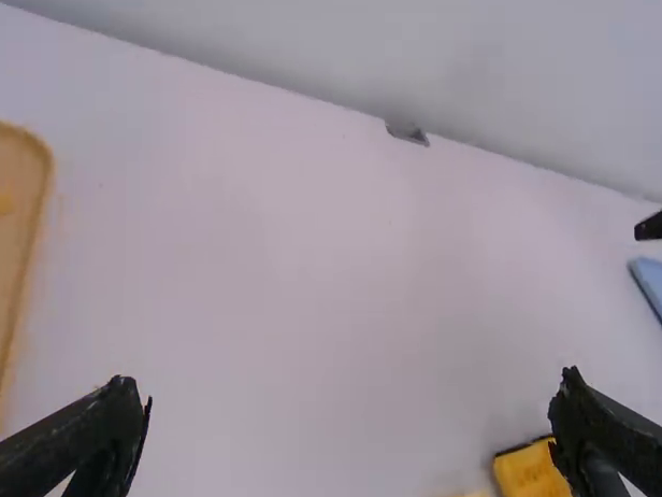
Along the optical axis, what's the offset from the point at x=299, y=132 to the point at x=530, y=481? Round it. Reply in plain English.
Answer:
Looks like -0.15 m.
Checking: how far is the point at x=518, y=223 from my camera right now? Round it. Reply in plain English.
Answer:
Around 0.54 m.
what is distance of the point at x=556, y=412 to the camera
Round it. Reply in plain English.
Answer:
It's about 0.09 m away.
